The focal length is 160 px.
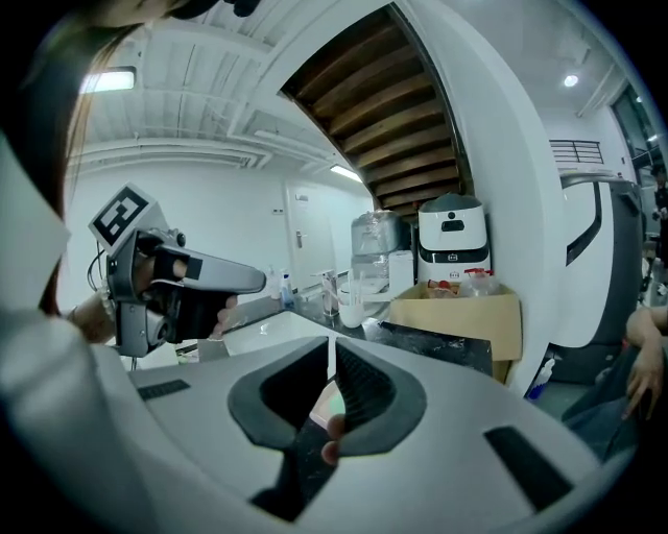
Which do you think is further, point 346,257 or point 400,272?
point 346,257

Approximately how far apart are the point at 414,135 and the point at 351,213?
2.679 m

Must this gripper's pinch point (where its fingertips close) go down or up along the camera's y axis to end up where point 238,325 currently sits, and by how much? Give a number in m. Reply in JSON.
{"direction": "down", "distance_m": 0.197}

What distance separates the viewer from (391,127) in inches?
49.80

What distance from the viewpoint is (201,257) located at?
0.112 m

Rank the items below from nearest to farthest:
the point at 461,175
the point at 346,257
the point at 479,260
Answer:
the point at 479,260
the point at 461,175
the point at 346,257

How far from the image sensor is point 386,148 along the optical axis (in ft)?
5.114

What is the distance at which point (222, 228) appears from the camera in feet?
6.293

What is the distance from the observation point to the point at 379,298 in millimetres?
1130

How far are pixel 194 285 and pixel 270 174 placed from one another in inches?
115.93

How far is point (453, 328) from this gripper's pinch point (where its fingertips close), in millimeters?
671

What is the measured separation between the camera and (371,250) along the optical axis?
5.122 ft

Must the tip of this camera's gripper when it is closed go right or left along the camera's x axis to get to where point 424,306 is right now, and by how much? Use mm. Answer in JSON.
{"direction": "right", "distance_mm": 411}

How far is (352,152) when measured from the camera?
1735 millimetres

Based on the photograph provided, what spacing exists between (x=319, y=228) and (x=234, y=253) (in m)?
1.743

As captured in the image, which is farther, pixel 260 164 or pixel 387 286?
pixel 260 164

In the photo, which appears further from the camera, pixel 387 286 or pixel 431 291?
pixel 387 286

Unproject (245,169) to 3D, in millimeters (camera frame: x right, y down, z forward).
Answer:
(-1393, -1468, 2113)

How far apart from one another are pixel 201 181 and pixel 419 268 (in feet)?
9.324

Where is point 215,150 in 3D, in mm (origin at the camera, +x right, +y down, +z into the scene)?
(-1529, -1441, 1504)

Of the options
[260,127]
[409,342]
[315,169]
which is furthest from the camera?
[315,169]

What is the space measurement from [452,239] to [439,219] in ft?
0.568

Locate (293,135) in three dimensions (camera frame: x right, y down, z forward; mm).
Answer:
(-584, -1884, 1936)

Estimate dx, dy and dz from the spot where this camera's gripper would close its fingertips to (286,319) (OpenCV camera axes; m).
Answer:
(-0.201, 0.209, 0.557)

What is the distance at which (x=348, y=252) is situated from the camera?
383.6 centimetres

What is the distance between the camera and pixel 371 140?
4.867ft

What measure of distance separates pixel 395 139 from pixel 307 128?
3.619 ft
